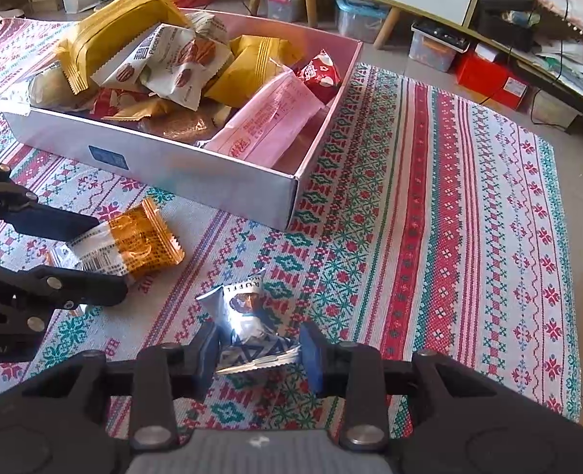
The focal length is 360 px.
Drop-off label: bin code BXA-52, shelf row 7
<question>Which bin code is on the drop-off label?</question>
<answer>BXA-52</answer>
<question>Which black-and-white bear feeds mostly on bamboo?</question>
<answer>The giant panda</answer>
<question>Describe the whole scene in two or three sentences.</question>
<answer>Black gripper fingers reach in from the bottom and left over a table covered with a patterned cloth in red, teal and white. A small silver wrapped item sits between the lower fingers, and an orange and white packet is at the left gripper. Behind them is an open box full of wrapped snacks, with storage containers on the floor in the background.</answer>
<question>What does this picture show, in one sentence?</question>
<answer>It shows black robot grippers handling small wrapped items on a patterned tablecloth, next to an open box filled with colorful snack packets.</answer>
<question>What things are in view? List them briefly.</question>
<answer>Gripper fingers, wrapped snacks, an open box, a patterned cloth, storage containers</answer>
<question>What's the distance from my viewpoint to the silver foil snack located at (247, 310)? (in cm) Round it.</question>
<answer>Estimated at 14 centimetres.</answer>
